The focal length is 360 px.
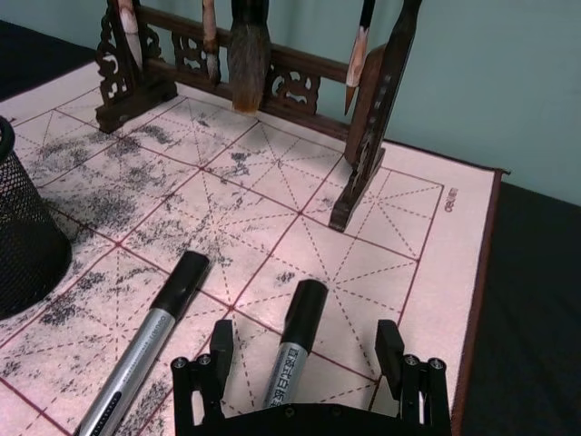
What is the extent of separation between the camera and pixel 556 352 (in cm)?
21.8

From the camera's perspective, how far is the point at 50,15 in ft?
1.623

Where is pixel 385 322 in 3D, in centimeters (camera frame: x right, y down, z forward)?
(4.3, 4.6, 15.9)

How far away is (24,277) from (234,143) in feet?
0.684

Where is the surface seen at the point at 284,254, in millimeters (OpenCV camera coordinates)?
(-3, 27, 263)

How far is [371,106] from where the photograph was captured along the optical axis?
244mm

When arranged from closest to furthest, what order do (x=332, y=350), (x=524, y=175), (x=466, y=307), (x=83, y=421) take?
(x=83, y=421)
(x=332, y=350)
(x=466, y=307)
(x=524, y=175)

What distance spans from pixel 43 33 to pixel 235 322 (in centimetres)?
55.3

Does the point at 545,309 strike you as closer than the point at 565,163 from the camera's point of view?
Yes

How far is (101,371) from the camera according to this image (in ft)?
0.648

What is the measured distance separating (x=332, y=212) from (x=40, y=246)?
197mm

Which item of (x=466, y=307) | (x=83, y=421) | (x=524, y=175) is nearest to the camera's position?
(x=83, y=421)

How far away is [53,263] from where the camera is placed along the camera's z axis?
0.229 meters

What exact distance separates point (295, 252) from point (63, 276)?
159 mm

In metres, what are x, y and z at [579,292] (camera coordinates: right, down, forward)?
(0.206, 0.052, 0.251)

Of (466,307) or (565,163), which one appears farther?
(565,163)

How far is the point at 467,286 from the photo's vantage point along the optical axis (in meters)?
0.249

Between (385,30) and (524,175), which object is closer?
(385,30)

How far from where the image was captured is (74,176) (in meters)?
0.307

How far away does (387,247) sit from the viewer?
273 millimetres

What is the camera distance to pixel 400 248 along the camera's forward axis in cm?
27.3

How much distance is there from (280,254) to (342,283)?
1.96 inches

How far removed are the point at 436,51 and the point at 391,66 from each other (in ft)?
0.388
